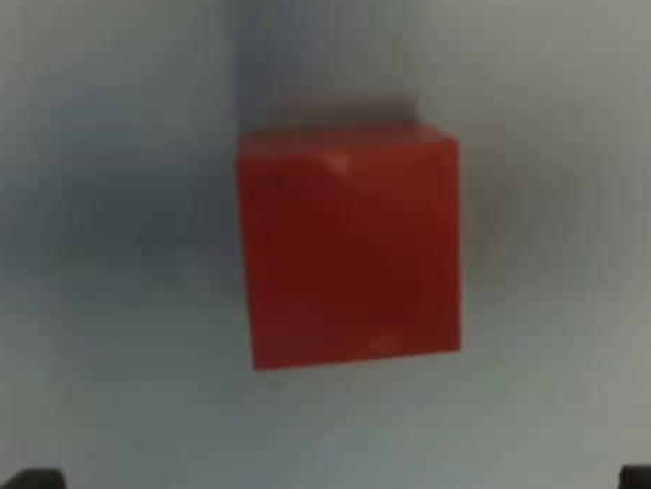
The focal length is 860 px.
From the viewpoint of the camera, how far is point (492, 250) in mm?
201

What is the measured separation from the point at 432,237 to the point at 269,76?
5.5cm

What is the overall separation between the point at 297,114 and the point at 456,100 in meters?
0.036

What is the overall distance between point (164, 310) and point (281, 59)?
6.2cm

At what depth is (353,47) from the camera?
191mm

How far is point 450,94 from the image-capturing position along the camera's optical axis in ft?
0.637

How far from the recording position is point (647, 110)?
0.198 meters

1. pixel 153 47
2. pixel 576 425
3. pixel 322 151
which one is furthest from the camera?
pixel 576 425

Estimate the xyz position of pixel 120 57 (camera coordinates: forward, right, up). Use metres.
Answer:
(0.188, -0.044, 0.040)

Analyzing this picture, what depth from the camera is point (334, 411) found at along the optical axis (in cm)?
20.6

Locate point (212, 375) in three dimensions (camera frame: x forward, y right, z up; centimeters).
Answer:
(20.2, -2.6, -3.1)

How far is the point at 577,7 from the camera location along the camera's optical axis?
193 mm

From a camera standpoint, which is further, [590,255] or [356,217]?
[590,255]

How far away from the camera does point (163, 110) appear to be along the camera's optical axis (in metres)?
0.191

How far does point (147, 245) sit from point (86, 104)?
3.3cm

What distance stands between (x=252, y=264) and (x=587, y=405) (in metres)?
0.098

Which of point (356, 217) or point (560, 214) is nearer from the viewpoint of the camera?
point (356, 217)

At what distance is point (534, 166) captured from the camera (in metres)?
0.198

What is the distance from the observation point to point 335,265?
0.163 m

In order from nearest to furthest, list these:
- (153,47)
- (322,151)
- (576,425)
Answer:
1. (322,151)
2. (153,47)
3. (576,425)

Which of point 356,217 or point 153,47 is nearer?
point 356,217

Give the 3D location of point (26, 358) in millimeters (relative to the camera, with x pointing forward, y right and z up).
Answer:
(199, -68, -26)

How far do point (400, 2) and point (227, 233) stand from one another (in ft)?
0.208
